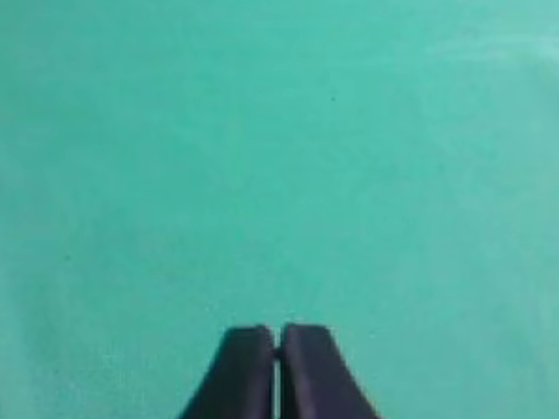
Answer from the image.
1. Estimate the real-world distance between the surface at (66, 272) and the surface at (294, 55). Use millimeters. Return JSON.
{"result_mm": 141}
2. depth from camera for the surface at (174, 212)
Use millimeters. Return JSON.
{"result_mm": 325}
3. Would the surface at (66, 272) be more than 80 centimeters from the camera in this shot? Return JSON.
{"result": false}
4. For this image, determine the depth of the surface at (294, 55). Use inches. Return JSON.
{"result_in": 15.3}
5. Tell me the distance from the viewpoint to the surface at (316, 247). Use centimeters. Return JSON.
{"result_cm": 30.8}
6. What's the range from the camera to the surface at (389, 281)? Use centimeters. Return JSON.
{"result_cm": 29.6}
